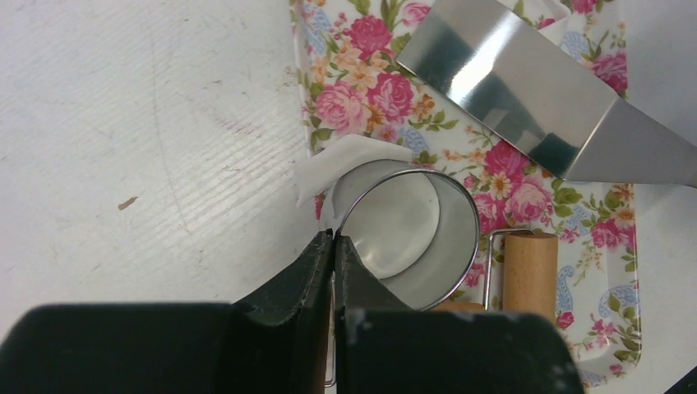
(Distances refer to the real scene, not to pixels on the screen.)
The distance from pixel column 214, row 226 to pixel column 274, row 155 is 2.2 in.
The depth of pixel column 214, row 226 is 8.6 in.
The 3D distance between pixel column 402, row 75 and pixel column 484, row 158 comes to 3.0 in.
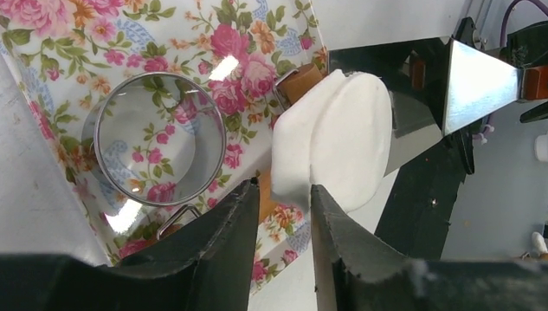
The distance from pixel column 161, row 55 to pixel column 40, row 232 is 4.6 in.
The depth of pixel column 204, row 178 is 9.5 in.
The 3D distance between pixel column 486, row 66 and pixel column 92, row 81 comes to 9.7 in.
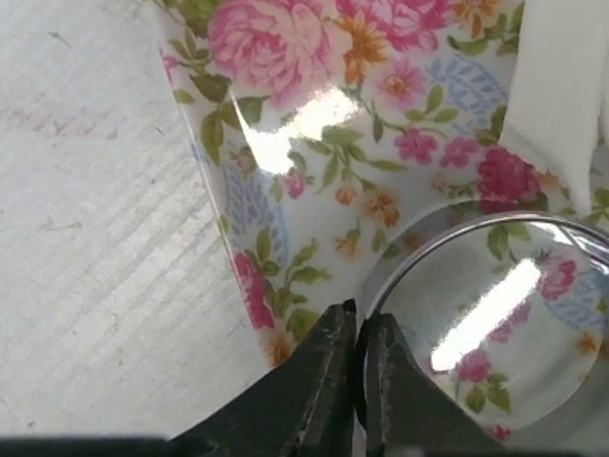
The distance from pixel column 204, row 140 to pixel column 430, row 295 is 2.8 in.
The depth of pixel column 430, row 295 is 6.7 in.
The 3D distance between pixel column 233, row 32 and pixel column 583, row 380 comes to 5.2 in.
